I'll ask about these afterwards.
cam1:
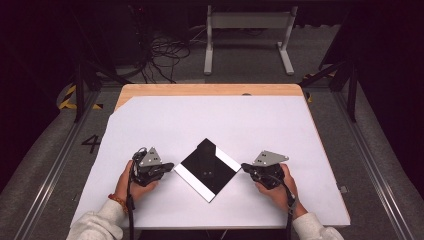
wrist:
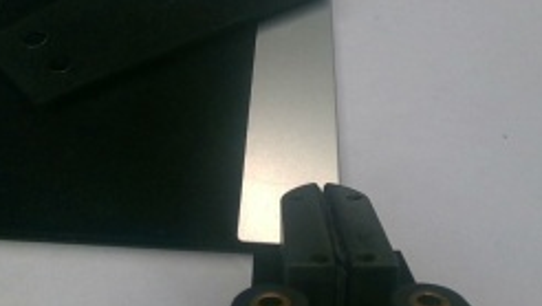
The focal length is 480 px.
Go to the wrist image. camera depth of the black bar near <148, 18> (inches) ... 6.8
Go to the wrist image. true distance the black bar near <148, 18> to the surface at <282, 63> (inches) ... 2.0
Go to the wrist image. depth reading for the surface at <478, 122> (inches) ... 6.5
